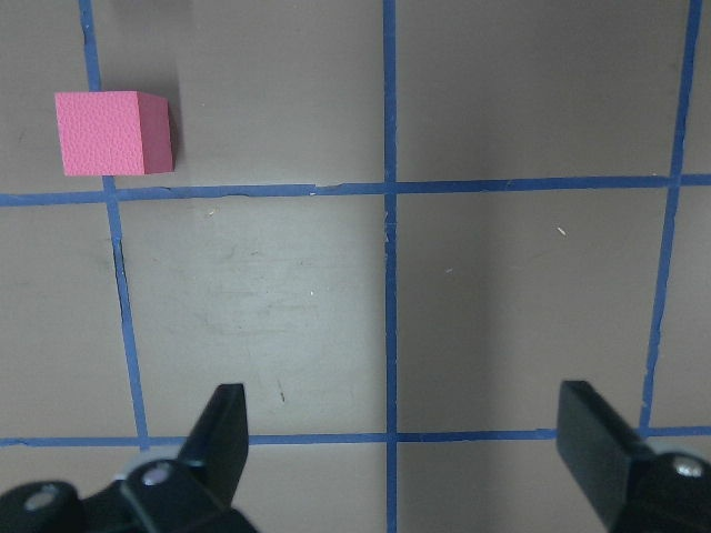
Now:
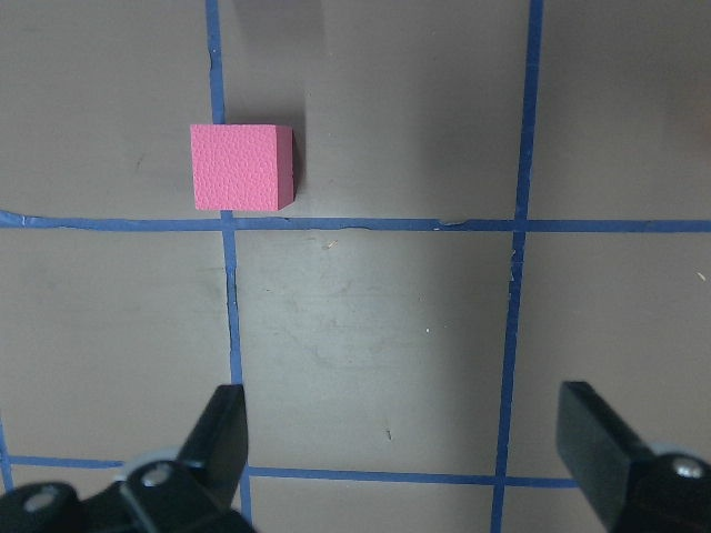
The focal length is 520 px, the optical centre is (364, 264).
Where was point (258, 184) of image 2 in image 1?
[123, 149]
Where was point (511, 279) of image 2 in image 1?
[386, 240]
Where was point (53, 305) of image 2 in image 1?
out of view
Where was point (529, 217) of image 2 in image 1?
[398, 179]
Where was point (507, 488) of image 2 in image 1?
[398, 444]
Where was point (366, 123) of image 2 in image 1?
[237, 93]
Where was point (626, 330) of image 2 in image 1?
[496, 285]
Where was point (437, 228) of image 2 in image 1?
[313, 192]
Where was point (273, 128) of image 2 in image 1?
[135, 94]
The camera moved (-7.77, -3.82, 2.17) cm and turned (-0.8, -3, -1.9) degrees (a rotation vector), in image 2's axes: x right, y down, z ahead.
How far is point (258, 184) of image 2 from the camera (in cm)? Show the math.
Match in image 1: (123, 149)
Lens distortion: small
Without the rotation = (123, 149) rotated by (0.8, 3, 1.9) degrees = (159, 137)
Disparity in x = 159 - 258 = -99 px
Pixels from centre = 159 - 364 = -205 px
Depth = (focal length * move right - pixels from centre * move ahead) / disparity = (520 * (-7.77) - (-205) * 2.17) / (-99) = (-4040.4 - (-444.85)) / (-99) = -3595.55 / (-99) = 36.3 cm
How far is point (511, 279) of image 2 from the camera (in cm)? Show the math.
Match in image 1: (386, 240)
Lens distortion: small
Without the rotation = (386, 240) rotated by (0.8, 3, 1.9) degrees = (414, 234)
Disparity in x = 414 - 511 = -97 px
Pixels from centre = 414 - 364 = 50 px
Depth = (focal length * move right - pixels from centre * move ahead) / disparity = (520 * (-7.77) - 50 * 2.17) / (-97) = (-4040.4 - 108.5) / (-97) = -4148.9 / (-97) = 42.8 cm
